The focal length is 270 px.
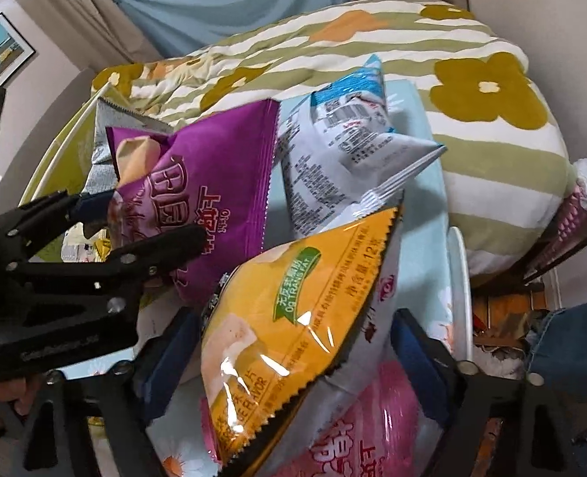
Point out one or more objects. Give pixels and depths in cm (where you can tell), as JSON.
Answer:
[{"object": "striped flowered quilt", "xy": [446, 86], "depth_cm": 42.0}, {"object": "purple bag", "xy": [213, 187], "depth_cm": 12.6}, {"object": "pink bag", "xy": [358, 445]}, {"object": "orange chip bag", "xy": [292, 305], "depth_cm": 8.2}]

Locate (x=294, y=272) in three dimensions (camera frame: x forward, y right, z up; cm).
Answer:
(8.9, 0.0, -1.1)

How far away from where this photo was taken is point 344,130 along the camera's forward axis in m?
0.132

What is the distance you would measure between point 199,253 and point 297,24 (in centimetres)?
100.5

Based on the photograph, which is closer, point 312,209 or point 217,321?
point 217,321

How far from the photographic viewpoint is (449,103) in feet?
1.318

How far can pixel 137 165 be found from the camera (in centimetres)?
12.4

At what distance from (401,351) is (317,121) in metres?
0.122

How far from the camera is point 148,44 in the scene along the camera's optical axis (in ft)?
3.497

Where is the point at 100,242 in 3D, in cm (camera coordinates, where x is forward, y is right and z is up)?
(19.2, -17.0, -0.3)

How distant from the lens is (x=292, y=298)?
0.084 meters

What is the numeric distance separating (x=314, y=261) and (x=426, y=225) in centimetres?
10.3

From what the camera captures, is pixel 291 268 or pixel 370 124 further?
pixel 370 124

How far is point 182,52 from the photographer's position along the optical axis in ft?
4.142

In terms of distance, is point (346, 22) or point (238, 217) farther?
point (346, 22)

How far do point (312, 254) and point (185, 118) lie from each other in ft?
2.676

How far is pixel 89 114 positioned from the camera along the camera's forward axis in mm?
262

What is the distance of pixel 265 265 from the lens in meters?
0.098
